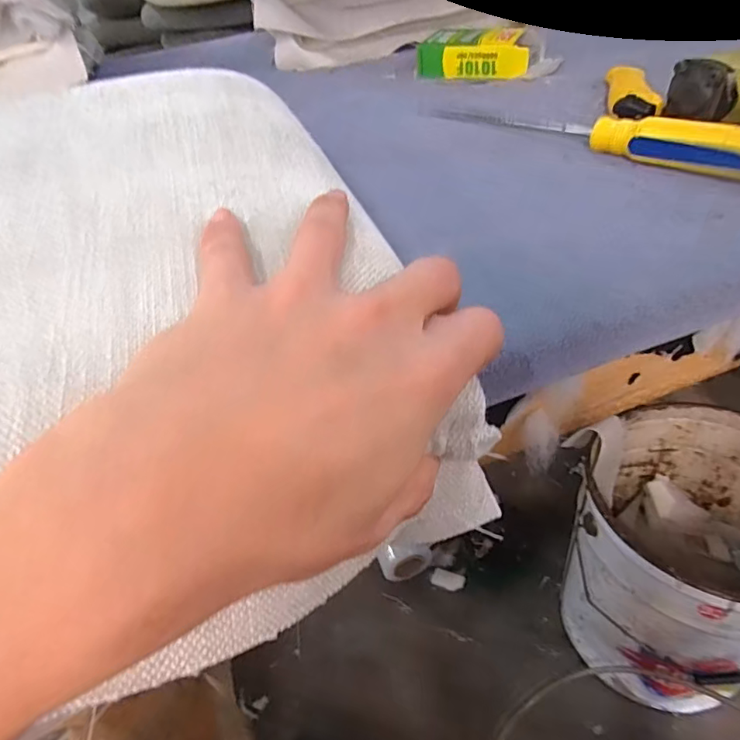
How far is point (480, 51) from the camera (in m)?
0.572
